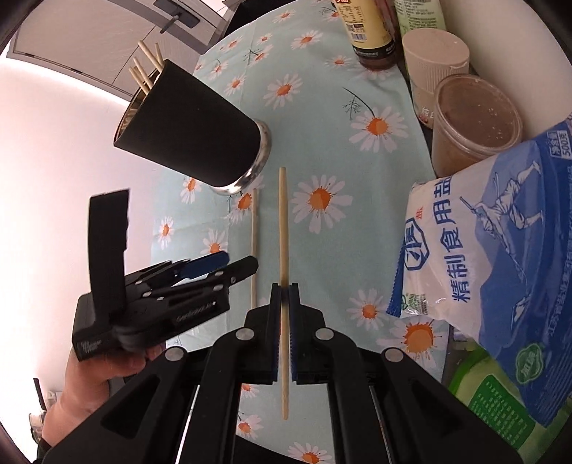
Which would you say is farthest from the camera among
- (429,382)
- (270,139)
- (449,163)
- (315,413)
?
(270,139)

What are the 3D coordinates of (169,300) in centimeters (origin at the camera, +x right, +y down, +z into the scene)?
(-7.8, 4.5, 13.1)

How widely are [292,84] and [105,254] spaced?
0.997 feet

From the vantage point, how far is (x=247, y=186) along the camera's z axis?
0.27m

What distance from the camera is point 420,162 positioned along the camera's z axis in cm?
17.0

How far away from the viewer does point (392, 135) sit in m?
0.19

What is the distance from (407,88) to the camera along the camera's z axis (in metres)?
0.18

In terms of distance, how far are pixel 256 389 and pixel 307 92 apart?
1.232 ft

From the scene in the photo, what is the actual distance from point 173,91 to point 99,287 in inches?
6.66

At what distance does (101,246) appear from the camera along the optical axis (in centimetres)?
10.1

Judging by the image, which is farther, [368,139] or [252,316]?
[368,139]

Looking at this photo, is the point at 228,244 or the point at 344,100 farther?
the point at 228,244

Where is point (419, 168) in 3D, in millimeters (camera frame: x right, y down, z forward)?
(119, -58, 170)

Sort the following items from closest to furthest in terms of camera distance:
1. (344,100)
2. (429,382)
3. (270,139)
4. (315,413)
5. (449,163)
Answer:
(429,382) < (449,163) < (315,413) < (344,100) < (270,139)

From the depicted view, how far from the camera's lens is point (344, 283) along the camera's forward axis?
193mm

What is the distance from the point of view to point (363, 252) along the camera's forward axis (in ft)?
0.62

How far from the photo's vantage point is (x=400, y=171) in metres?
0.18

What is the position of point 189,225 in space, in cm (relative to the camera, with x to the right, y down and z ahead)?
(-15.0, -1.1, 32.7)

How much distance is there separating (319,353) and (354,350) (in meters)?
0.01

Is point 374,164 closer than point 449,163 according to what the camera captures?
No

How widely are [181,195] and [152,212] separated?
50.36 inches

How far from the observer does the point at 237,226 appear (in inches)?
10.68

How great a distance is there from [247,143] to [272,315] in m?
0.21
